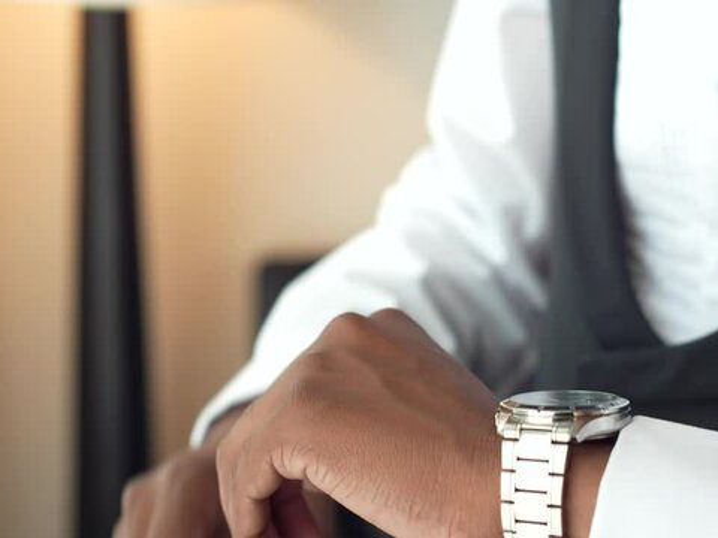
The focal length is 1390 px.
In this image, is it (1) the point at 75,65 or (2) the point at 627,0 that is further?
(1) the point at 75,65

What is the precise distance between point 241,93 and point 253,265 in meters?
0.27

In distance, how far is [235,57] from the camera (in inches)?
84.6

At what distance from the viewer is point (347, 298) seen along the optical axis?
967 millimetres

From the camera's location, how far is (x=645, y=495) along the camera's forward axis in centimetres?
61

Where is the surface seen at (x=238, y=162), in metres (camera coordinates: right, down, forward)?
(-0.19, -0.17, 2.18)

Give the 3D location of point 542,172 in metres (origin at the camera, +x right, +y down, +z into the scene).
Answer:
(0.14, -0.07, 1.03)

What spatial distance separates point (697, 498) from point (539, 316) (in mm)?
440

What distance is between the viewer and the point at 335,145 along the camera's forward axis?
2.15m

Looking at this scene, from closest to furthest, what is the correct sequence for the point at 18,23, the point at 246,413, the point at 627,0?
1. the point at 246,413
2. the point at 627,0
3. the point at 18,23

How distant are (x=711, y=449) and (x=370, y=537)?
0.85 m

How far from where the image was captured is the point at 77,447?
6.73 ft

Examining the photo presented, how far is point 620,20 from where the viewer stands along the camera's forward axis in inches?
34.9

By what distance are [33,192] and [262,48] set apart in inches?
16.1

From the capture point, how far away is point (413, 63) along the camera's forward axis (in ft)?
6.95

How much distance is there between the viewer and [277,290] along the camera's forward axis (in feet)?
6.85

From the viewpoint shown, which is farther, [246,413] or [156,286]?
[156,286]

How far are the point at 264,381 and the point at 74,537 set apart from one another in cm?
124

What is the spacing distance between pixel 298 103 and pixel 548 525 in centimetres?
158

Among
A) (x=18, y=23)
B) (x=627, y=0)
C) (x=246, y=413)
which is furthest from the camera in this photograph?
(x=18, y=23)

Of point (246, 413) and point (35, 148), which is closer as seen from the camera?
point (246, 413)

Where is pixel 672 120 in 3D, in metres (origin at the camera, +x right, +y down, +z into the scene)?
(0.20, -0.09, 0.87)

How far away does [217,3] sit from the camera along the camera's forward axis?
195cm
